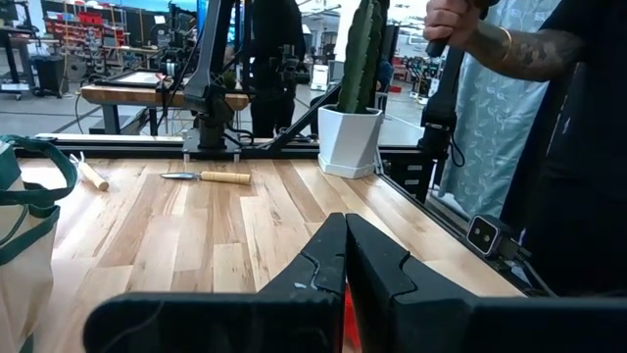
the point at (60,251) camera depth - 0.37 metres
estimated depth of the point at (210,227) - 0.46 metres
distance camera to the point at (320,154) - 0.74 metres
Distance (the point at (267,143), the point at (210,227)) - 0.37 metres
distance from camera to the point at (267,143) - 0.79 metres
